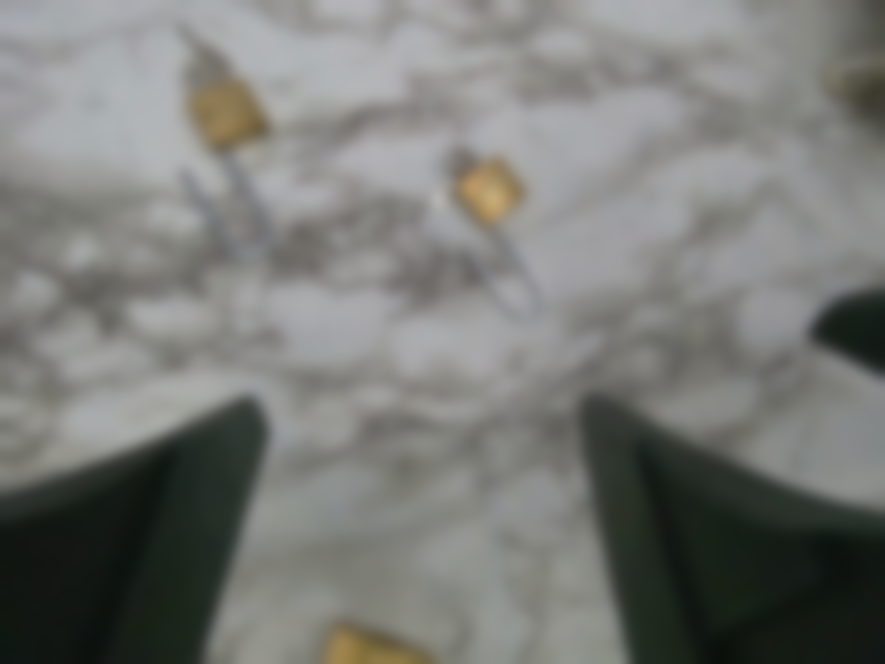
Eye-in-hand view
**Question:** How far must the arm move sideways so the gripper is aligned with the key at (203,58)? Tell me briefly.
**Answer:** 11.1 centimetres left to line up with the key at (203,58).

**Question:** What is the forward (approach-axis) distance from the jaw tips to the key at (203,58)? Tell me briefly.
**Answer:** Around 19.4 centimetres to go.

